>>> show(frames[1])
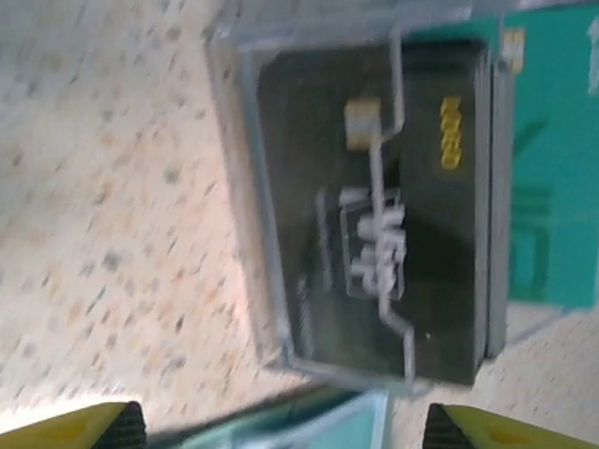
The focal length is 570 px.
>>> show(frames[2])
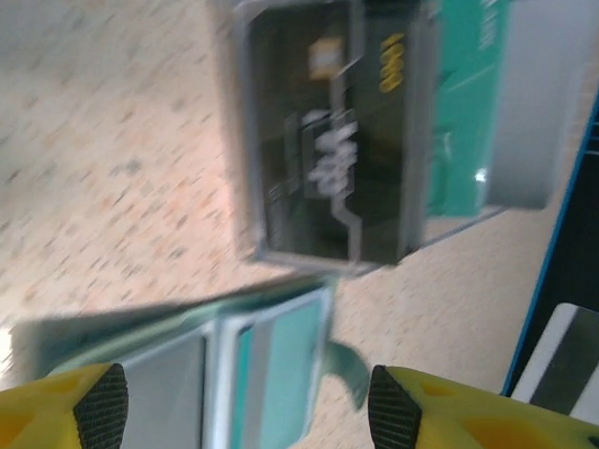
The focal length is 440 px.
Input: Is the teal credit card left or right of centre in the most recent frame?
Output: Right
